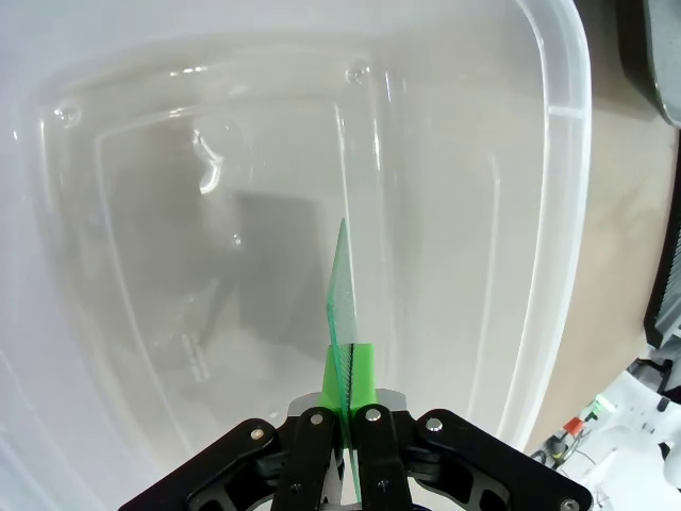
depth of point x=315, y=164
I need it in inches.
Its depth is about 7.2 inches.
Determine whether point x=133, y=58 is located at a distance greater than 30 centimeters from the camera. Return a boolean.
false
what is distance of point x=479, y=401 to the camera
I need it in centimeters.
Estimated at 19.4 centimeters.
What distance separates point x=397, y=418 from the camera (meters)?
It's 0.109 meters away.
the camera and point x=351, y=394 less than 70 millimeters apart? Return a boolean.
false
